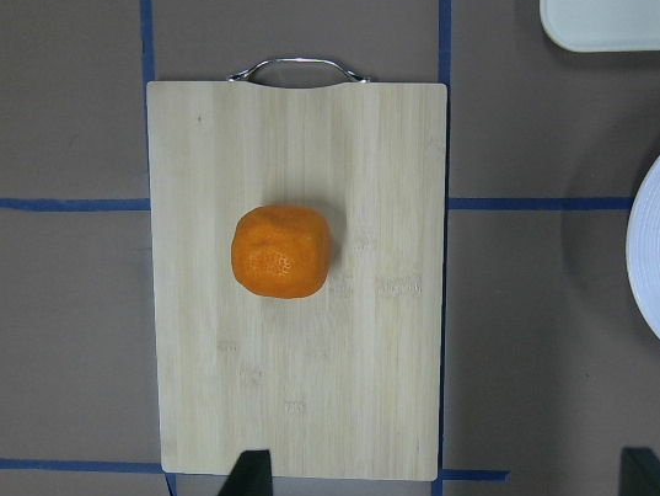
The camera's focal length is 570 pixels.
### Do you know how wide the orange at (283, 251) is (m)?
0.07

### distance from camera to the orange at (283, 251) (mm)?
410

